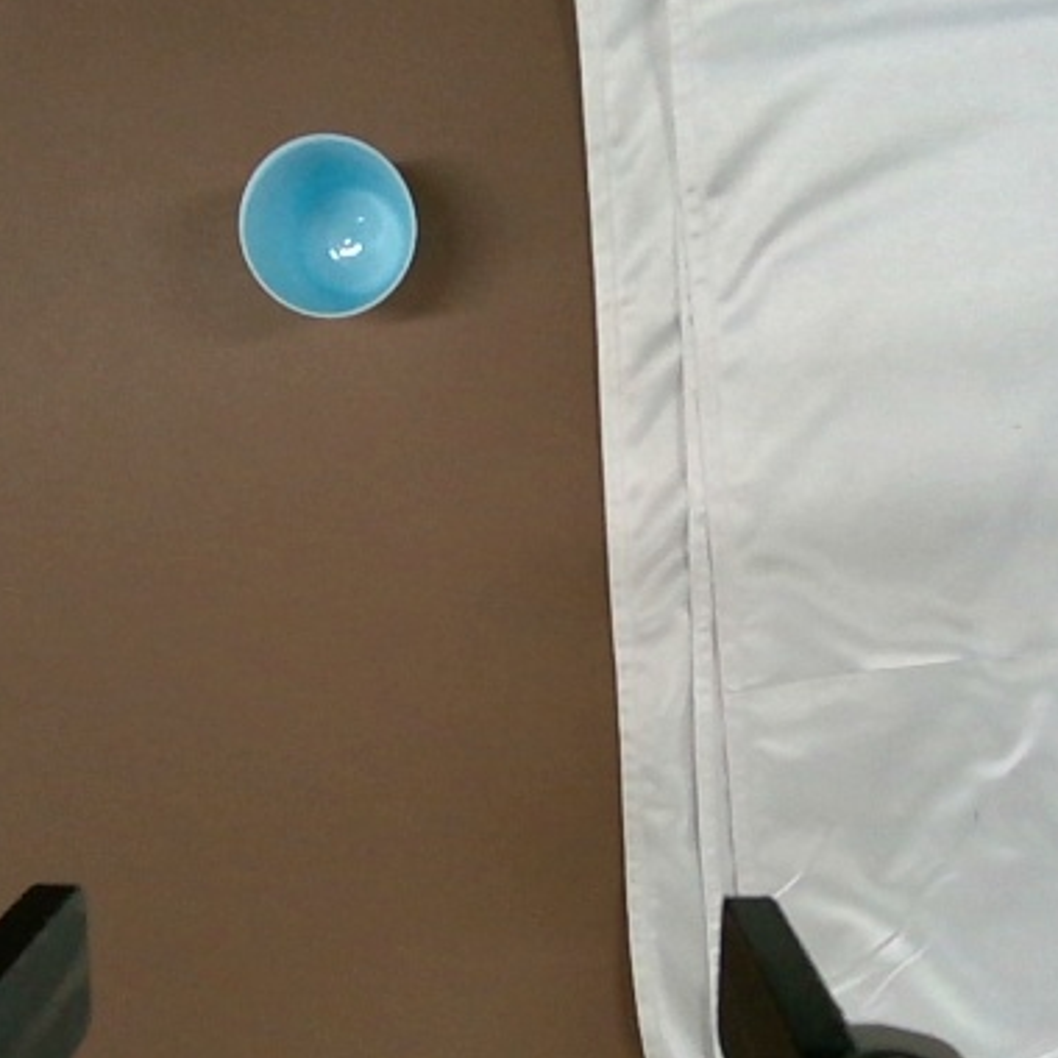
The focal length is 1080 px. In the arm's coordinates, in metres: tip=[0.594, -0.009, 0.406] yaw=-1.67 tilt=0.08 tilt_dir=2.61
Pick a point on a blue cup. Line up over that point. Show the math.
Blue cup: at (327, 221)
Where the gripper would land: (478, 535)
Offset right in the picture: about -0.071 m
Offset up in the picture: about 0.161 m
Picture right, in the arm's axes = (cos(yaw), sin(yaw)) = (cos(-1.67), sin(-1.67)) = (-0.099, -0.995)
Picture up, in the arm's axes = (-sin(yaw), cos(yaw)) = (0.995, -0.099)
Move = offset right * picture right + offset up * picture up = -0.071 * (-0.099, -0.995) + 0.161 * (0.995, -0.099) = (0.167, 0.055) m
New position = tip + move = (0.594, -0.009) + (0.167, 0.055) = (0.761, 0.046) m
Length of the move = sqrt(0.167^2 + 0.055^2) = 0.176 m
Lined up to begin with (within 0.02 m)? 0.176 >= 0.02, so no
